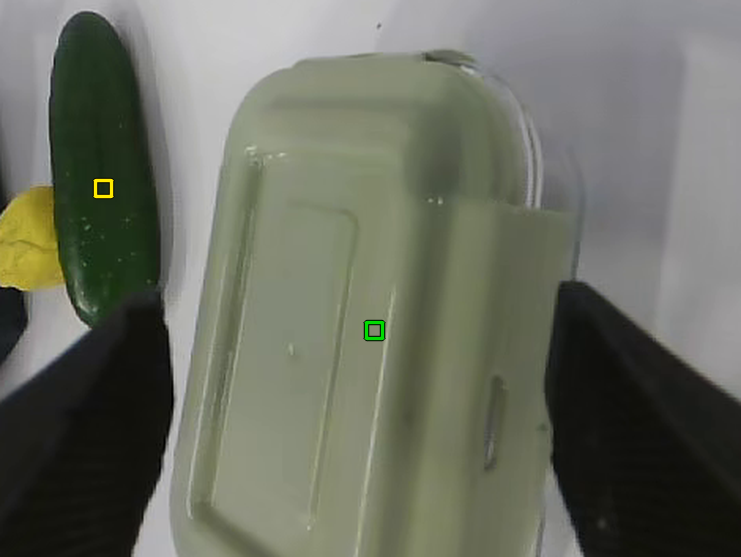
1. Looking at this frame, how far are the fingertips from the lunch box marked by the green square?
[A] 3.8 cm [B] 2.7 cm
[A]
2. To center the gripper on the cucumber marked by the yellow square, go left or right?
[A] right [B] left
[B]
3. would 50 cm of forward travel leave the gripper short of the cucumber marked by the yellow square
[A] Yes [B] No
[B]
